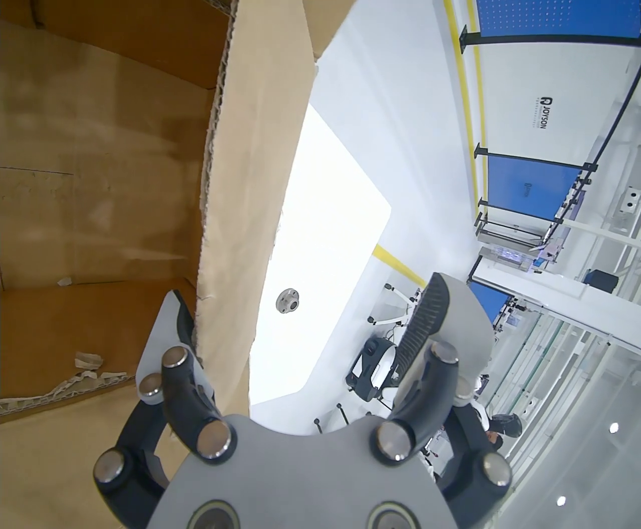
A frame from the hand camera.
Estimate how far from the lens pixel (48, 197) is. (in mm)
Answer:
203 millimetres
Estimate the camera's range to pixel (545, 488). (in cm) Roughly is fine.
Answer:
377 centimetres
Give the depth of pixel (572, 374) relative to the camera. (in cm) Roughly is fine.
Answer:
412 centimetres
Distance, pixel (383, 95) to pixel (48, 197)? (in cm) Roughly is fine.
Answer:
159 centimetres
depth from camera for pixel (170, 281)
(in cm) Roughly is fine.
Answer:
31 centimetres
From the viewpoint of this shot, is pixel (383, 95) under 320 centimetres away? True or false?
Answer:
True
